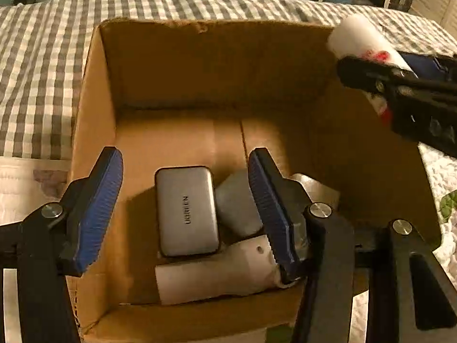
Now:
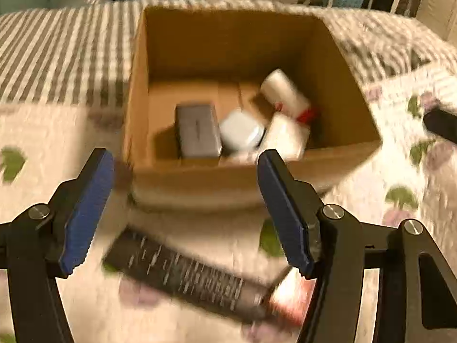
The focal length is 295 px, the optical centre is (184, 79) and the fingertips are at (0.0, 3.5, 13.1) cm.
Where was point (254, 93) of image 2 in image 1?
[262, 135]
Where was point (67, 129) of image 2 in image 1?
[7, 193]
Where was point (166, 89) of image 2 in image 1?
[140, 131]
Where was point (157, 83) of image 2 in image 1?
[128, 121]
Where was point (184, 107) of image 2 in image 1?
[166, 171]
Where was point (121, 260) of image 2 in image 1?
out of view
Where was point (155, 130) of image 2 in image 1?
[128, 194]
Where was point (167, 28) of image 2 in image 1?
[135, 48]
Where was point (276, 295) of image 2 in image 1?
out of view
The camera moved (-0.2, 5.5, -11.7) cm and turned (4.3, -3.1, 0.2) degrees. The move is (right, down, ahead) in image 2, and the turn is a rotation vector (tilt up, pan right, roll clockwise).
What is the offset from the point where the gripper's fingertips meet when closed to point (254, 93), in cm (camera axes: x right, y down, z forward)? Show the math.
Same point in image 1: (262, 135)
Lens distortion: small
With the camera's turn undone = (262, 135) rotated by (-4.3, 3.1, -0.2) degrees = (281, 159)
Shift in y = 159 - 93 = 66 px
Pixels from centre = 159 - 79 = 80 px
Depth = (focal length * move down - pixels from centre * move ahead) / shift = (295 * 5.5 - 80 * (-11.7)) / 66 = (1622.5 - (-936)) / 66 = 2558.5 / 66 = 38.8 cm
Right of the camera ≈ 9.4 cm
Down from the camera ≈ 1.9 cm
Offset = (right, down, depth) - fingertips = (9.4, 1.9, 38.8) - (0.0, 3.5, 13.1) = (9.4, -1.6, 25.7) cm
Between the fingers? no
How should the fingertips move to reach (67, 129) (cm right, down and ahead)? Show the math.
Same point in image 1: (7, 193)
Lens distortion: too large to triangulate
Estimated depth ≈ 31.9 cm
Right of the camera ≈ -13.5 cm
Down from the camera ≈ 5.9 cm
Offset = (right, down, depth) - fingertips = (-13.5, 5.9, 31.9) - (0.0, 3.5, 13.1) = (-13.5, 2.4, 18.8) cm
Between the fingers? no
